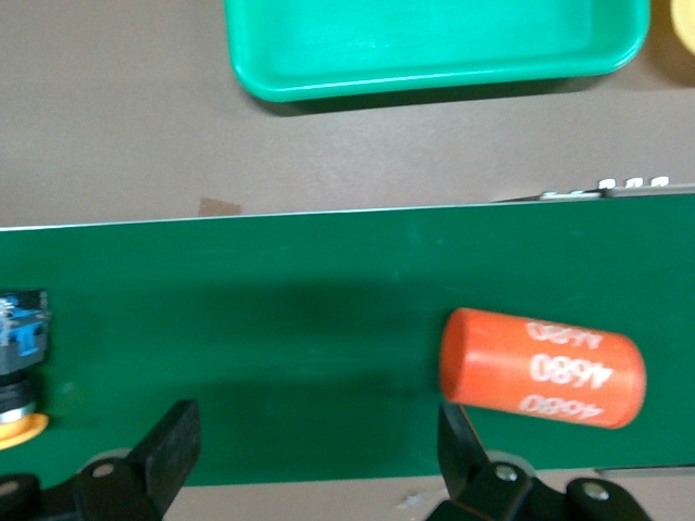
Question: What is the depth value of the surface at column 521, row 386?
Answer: 19.0 cm

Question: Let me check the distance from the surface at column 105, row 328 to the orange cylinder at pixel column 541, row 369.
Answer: 22.3 cm

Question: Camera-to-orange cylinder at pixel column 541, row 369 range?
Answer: 18.9 cm

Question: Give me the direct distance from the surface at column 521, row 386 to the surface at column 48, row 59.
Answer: 35.3 cm

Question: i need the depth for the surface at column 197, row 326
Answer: 22.6 cm

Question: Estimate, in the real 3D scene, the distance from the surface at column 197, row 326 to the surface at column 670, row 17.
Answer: 35.1 cm

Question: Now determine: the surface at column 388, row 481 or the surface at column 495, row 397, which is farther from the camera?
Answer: the surface at column 388, row 481

